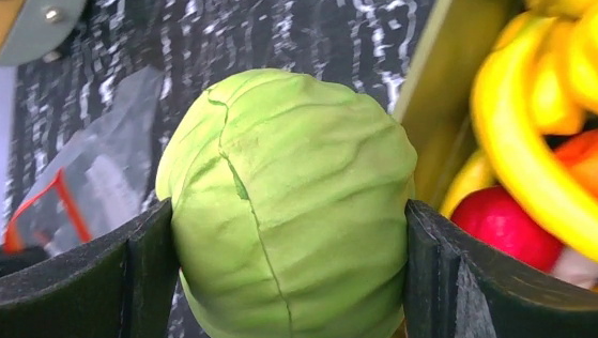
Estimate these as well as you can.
Measured from the camera, the point at (370,58) is 462 millimetres away.
Between the point at (110,113) and the point at (539,80), the one lying at greater depth is the point at (110,113).
The depth of the point at (396,137) is 133 millimetres.
